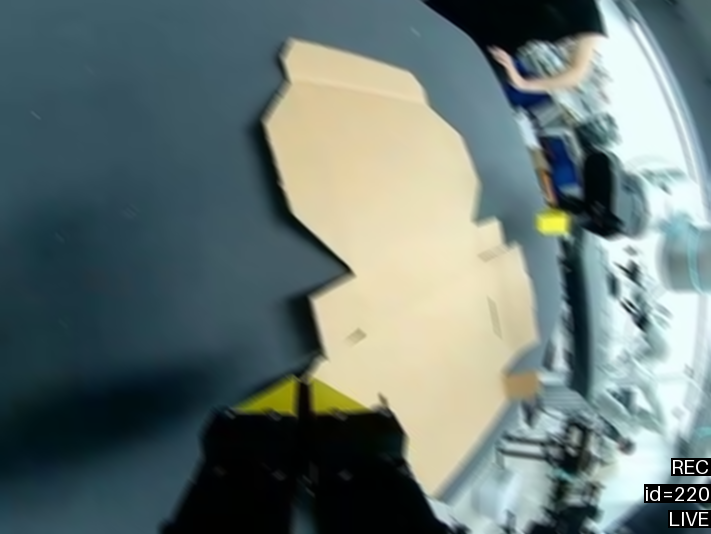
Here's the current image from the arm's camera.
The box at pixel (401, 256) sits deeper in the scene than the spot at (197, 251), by 9.7 centimeters.
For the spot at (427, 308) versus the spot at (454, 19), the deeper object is the spot at (454, 19).
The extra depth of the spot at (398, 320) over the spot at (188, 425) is 10.2 centimeters.
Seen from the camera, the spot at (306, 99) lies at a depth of 19.8 centimeters.
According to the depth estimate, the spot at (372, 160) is 23.1 centimeters from the camera.
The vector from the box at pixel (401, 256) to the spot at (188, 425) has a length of 17.8 centimeters.
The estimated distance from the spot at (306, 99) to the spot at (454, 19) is 109.5 centimeters.
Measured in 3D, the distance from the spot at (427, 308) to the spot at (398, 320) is 3.7 centimeters.
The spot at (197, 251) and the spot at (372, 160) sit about 14.7 centimeters from each other.
